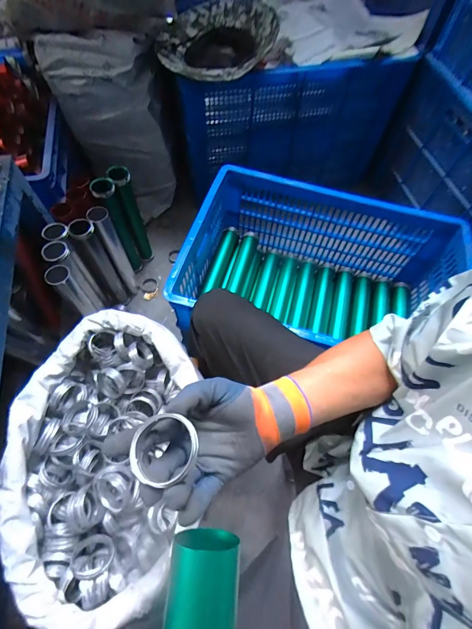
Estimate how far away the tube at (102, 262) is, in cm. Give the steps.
Opposite edges: (76, 219), (119, 303)
Physical size: about 28.2 cm
Size in pixels = sqrt((119 - 76)^2 + (303 - 219)^2) = 94 px
Focal length: about 310 px
Depth = focal length * physical size / size in pixels = 310 * 28.2 / 94 = 93.0 cm
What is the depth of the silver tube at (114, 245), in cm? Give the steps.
Opposite edges: (91, 208), (137, 291)
Physical size: about 28.4 cm
Size in pixels = sqrt((137 - 91)^2 + (291 - 208)^2) = 95 px
Depth = focal length * physical size / size in pixels = 310 * 28.4 / 95 = 92.7 cm
